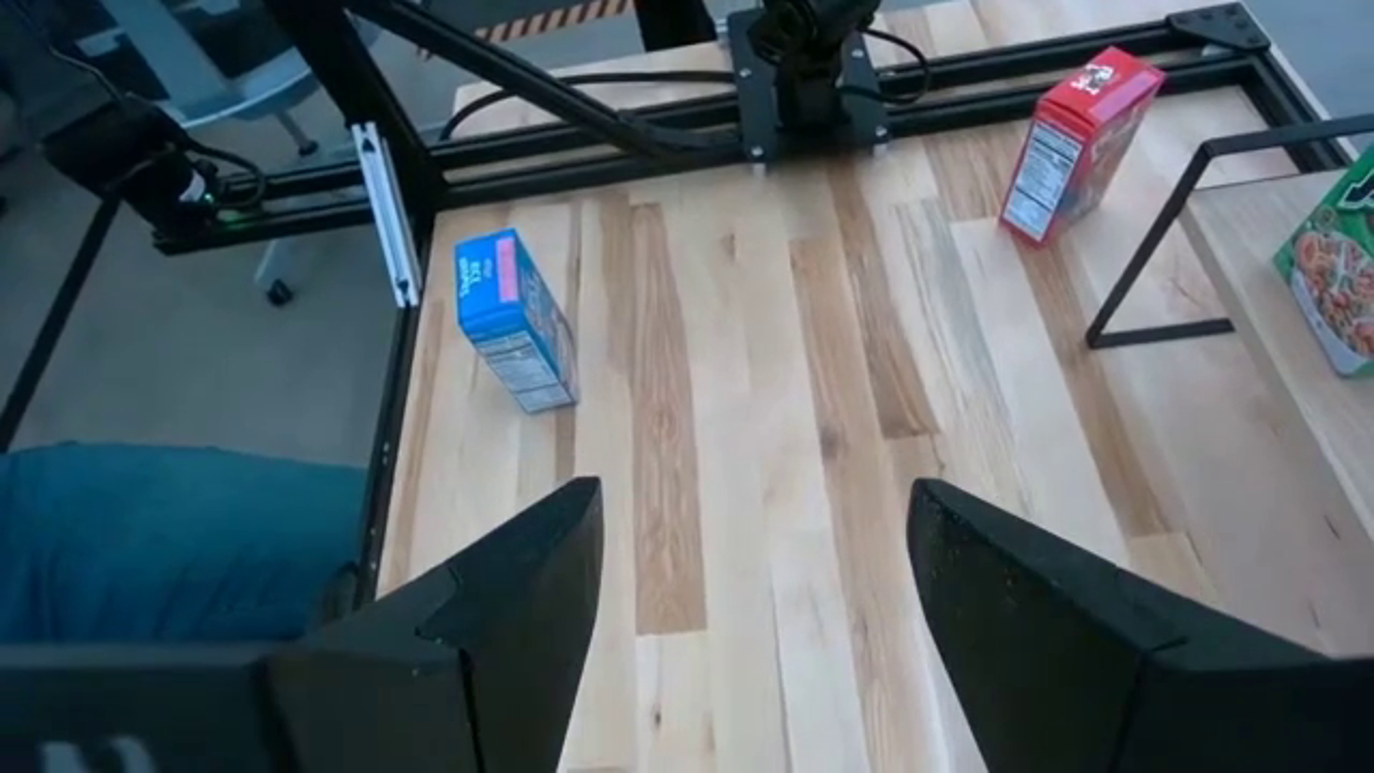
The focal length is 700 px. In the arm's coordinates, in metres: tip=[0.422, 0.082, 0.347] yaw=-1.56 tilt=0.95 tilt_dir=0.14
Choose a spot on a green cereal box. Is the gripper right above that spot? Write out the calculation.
Green cereal box: pixel (1323, 260)
Going straight down, the gripper lands at: (824, 755)
Error right in the image ≈ 0.244 m
Error up in the image ≈ 0.177 m
Image right, in the arm's axes = (cos(yaw), sin(yaw)) = (cos(-1.56), sin(-1.56)) = (0.011, -1.000)
Image up, in the arm's axes = (-sin(yaw), cos(yaw)) = (1.000, 0.011)
Move = error right * image right + error up * image up = 0.244 * (0.011, -1.000) + 0.177 * (1.000, 0.011) = (0.180, -0.242) m
New position = tip + move = (0.422, 0.082) + (0.180, -0.242) = (0.602, -0.160) m
Distance to move = sqrt(0.180^2 + (-0.242)^2) = 0.302 m
Lined up (within 0.02 m)? 0.302 >= 0.02, so no
